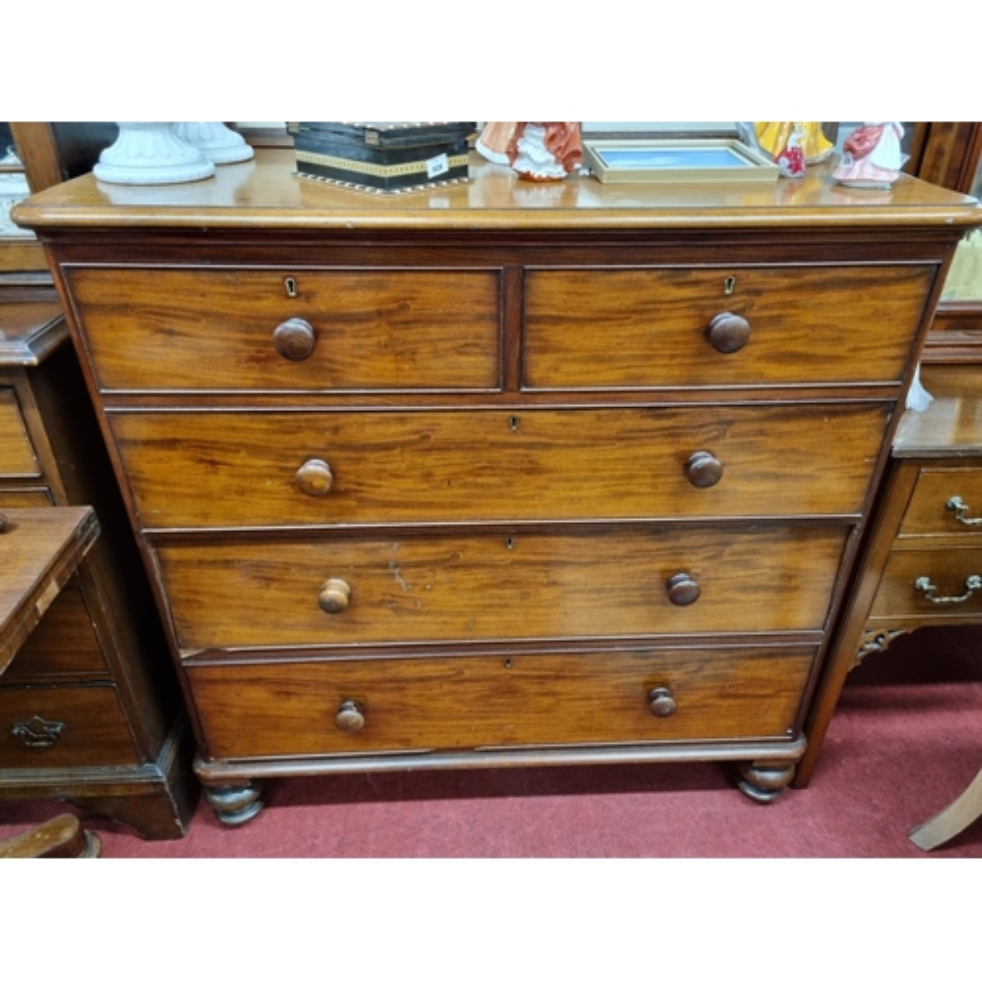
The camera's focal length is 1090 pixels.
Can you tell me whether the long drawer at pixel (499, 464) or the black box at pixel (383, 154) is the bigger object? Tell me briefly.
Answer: The long drawer, in real size.
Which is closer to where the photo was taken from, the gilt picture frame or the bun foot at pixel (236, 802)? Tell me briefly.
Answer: Pretty sure it's the gilt picture frame.
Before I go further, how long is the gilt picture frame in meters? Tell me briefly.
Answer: It's about 0.28 meters long.
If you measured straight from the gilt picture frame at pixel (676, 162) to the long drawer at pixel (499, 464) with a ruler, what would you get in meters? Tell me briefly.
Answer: 0.51 meters
